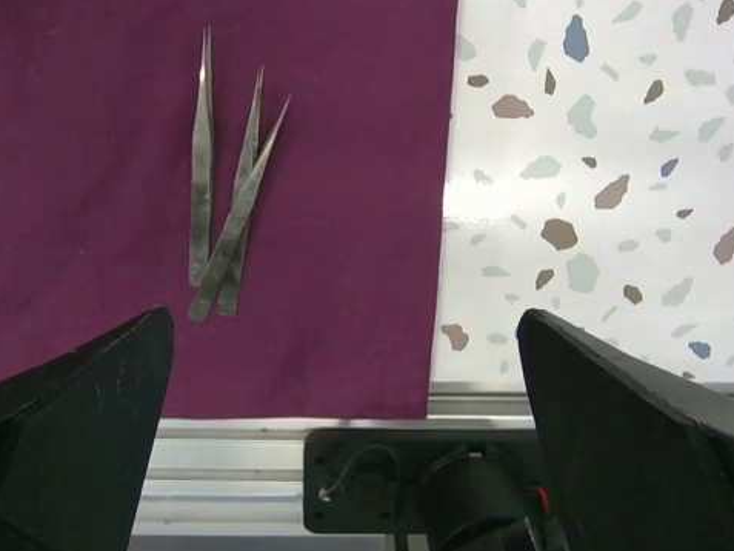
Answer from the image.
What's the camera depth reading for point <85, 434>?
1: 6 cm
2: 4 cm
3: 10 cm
3
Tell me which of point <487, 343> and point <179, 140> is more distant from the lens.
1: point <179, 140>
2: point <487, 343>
2
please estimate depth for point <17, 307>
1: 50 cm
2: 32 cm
2
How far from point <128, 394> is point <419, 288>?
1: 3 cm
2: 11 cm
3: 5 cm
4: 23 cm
4
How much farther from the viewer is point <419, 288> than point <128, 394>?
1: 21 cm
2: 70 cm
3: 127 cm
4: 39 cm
1
